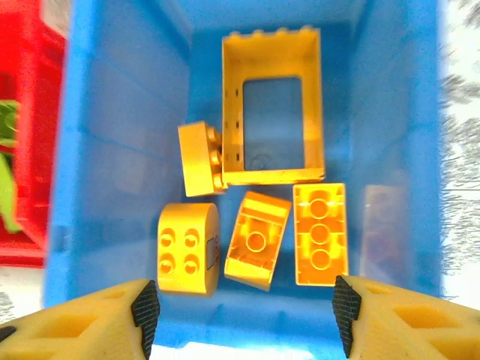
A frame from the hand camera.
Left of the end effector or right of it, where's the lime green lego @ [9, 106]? left
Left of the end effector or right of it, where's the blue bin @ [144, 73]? left
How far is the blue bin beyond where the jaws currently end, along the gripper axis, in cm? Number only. 10.8
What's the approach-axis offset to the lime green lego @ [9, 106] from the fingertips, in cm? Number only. 15.3
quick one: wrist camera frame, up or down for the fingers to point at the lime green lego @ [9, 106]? up
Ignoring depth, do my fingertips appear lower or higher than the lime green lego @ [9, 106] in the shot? lower
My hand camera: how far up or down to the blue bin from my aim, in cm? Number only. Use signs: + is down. -5.6
